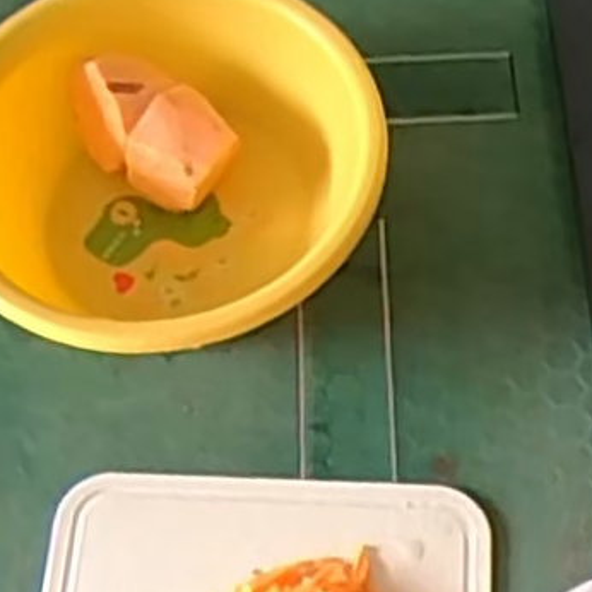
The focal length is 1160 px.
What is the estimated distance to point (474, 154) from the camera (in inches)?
26.52

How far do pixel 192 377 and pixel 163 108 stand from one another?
142 mm

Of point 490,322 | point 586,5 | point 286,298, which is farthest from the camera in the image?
point 586,5

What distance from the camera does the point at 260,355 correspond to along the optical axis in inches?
24.45

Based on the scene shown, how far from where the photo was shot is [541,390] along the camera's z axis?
0.603 metres

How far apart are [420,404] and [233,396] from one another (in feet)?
0.321

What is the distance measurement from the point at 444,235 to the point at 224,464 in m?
0.175

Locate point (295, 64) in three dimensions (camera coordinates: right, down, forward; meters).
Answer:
(0.000, -0.125, 0.645)

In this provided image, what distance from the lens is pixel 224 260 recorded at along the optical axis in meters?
0.649

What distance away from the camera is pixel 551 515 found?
0.570 meters

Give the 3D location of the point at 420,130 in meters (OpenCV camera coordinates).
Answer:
(0.072, -0.095, 0.676)

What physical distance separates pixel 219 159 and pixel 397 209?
0.331 feet

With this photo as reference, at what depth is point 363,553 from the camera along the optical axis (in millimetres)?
555

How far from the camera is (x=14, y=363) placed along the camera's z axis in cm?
62.7

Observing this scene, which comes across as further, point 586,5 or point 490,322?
point 586,5

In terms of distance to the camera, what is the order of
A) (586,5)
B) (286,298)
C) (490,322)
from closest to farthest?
(286,298) → (490,322) → (586,5)

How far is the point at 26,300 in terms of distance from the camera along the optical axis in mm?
569

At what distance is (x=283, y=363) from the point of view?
620mm

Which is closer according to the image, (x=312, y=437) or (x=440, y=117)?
(x=312, y=437)

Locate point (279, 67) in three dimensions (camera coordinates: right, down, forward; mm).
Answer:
(-8, -124, 650)

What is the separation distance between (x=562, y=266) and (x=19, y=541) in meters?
0.321

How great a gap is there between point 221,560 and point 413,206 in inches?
8.78

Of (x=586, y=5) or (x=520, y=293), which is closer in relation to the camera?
(x=520, y=293)
